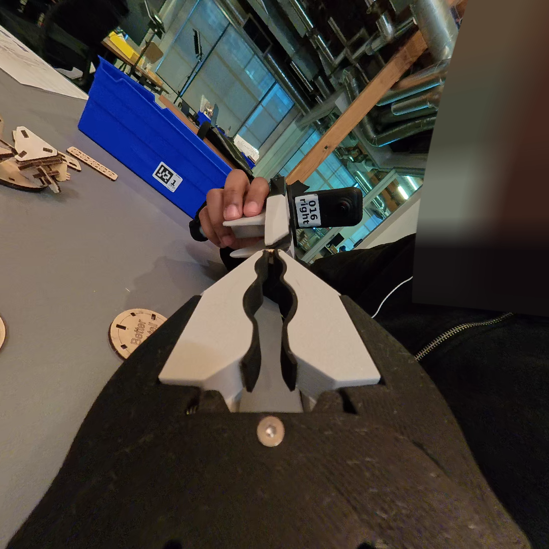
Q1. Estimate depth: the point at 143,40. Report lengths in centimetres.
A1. 361.1 centimetres or so.

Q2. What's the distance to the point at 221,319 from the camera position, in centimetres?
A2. Maybe 8.4 centimetres.

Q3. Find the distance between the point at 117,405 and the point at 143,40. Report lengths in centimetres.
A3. It's about 551.1 centimetres.

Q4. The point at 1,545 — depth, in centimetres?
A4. Somewhere near 7.7 centimetres.

